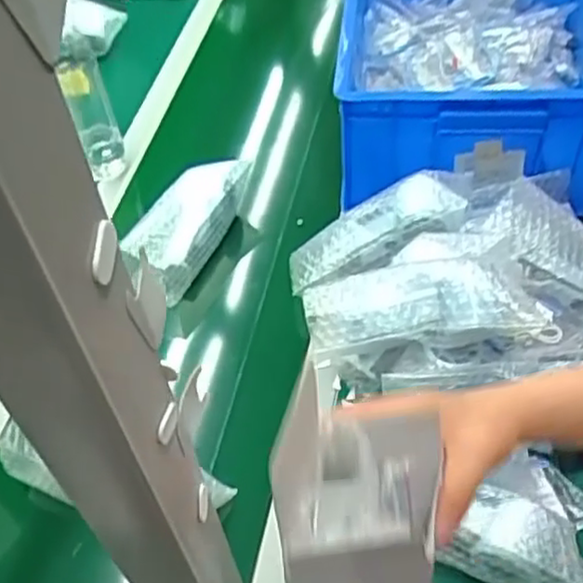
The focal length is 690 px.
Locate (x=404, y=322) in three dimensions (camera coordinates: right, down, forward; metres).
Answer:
(0.105, 0.032, 0.648)

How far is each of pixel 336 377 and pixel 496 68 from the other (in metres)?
0.485

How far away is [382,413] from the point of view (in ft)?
1.137

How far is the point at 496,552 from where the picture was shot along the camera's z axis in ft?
1.691

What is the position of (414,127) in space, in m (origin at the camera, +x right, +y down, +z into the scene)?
(0.138, -0.175, 0.832)

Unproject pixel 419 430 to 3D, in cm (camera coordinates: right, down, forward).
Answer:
(6.6, 7.2, 34.7)

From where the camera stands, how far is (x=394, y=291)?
661 millimetres

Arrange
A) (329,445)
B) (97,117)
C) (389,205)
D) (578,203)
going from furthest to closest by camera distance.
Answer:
(97,117)
(578,203)
(389,205)
(329,445)

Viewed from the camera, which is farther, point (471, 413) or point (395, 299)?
point (395, 299)

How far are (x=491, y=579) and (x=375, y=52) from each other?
70.9 cm

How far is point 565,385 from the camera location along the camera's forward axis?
1.312 feet

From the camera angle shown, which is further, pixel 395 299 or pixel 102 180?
pixel 102 180

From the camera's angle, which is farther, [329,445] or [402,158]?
[402,158]

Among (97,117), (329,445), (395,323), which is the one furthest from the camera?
(97,117)

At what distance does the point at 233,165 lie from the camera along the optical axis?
914 millimetres

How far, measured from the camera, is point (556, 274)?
705 mm

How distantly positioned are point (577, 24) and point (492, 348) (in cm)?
58.4

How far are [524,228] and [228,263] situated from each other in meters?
0.387

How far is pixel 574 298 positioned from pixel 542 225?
7.9 centimetres

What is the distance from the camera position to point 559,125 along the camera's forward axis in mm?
794

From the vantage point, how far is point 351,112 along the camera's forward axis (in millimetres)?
809

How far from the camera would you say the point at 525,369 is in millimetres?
636

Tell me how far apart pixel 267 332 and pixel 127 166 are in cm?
39.3
